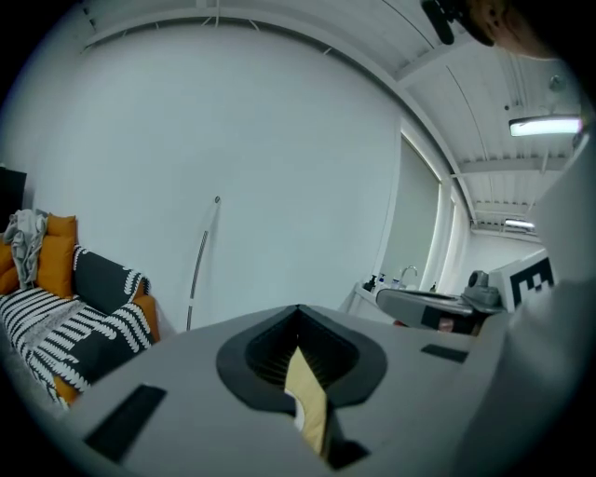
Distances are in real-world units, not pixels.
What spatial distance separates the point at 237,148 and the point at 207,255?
1.826ft

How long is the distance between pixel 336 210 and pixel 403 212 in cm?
87.4

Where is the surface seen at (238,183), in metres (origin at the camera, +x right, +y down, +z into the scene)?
(-0.287, -0.268, 0.629)

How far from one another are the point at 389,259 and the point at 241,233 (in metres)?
1.255

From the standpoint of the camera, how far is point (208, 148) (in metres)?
0.549

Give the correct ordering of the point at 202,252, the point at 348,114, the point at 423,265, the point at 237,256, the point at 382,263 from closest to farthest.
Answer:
1. the point at 202,252
2. the point at 237,256
3. the point at 348,114
4. the point at 382,263
5. the point at 423,265

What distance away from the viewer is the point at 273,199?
695mm

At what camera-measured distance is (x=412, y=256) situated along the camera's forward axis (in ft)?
4.331

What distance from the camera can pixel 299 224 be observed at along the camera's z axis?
75.8 cm

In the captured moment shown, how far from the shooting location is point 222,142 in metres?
0.566

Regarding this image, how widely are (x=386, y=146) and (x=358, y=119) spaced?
0.328 metres

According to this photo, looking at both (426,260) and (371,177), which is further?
(426,260)

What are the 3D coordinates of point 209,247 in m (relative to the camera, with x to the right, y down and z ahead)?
(-0.431, 0.042, 0.624)

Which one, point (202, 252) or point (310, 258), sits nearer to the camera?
point (202, 252)

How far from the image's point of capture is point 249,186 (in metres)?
0.647

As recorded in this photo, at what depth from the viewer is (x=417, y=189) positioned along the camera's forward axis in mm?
1236

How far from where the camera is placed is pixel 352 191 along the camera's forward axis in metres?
0.846

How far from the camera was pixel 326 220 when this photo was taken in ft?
2.653

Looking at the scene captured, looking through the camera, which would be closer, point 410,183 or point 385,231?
point 385,231

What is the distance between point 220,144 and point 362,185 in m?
0.884

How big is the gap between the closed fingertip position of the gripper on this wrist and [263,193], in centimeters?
65.7

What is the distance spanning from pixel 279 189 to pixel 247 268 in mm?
445

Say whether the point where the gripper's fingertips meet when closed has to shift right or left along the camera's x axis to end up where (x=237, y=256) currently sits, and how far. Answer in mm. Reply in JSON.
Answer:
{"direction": "left", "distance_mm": 311}

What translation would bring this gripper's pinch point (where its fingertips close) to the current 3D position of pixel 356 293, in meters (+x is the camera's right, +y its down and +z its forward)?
(0.418, 0.342, 0.832)

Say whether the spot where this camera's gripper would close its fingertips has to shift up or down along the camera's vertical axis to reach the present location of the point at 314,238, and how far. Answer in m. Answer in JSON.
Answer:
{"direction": "up", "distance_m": 0.058}

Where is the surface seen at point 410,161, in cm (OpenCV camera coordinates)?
(122.2, -84.2, 116.8)

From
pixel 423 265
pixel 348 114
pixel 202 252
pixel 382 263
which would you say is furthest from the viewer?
pixel 423 265
